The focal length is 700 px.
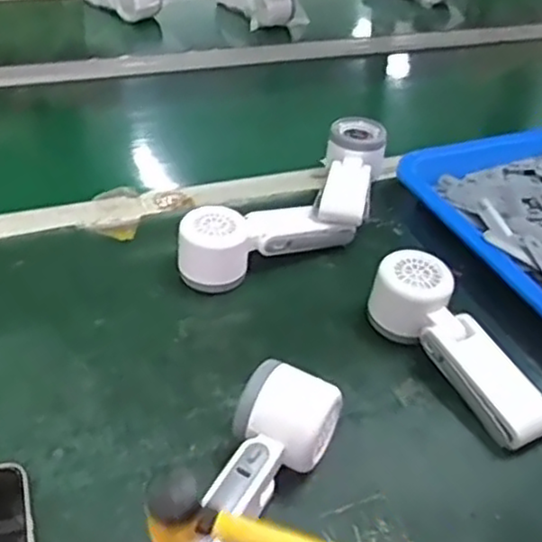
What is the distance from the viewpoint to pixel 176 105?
1609 mm

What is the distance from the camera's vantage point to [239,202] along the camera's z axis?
0.716m

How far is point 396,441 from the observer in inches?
18.96

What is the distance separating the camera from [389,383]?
529 mm

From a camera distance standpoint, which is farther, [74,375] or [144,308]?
[144,308]

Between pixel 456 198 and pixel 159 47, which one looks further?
pixel 159 47

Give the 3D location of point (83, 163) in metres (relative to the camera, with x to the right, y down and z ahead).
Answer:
(-0.446, -0.256, 1.647)

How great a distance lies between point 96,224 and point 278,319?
20.8cm

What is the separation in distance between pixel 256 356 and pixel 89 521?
0.171m

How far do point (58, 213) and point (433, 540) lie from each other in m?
0.434

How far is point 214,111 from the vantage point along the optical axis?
158.9cm

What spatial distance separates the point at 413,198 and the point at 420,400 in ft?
0.819

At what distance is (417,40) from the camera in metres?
1.259

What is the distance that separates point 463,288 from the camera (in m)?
0.631

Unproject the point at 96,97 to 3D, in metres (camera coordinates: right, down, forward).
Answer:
(-0.398, -0.396, 1.582)

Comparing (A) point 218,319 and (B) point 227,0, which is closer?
(A) point 218,319

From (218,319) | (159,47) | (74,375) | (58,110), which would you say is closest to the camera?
(74,375)

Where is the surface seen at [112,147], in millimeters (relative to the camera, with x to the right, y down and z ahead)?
(-379, -295, 1656)

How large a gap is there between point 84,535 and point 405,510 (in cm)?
19.5

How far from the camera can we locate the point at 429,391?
20.57 inches

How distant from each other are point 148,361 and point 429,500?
8.62 inches

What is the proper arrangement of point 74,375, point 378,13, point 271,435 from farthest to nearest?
point 378,13 > point 74,375 > point 271,435

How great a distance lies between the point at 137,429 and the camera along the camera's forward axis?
479 mm
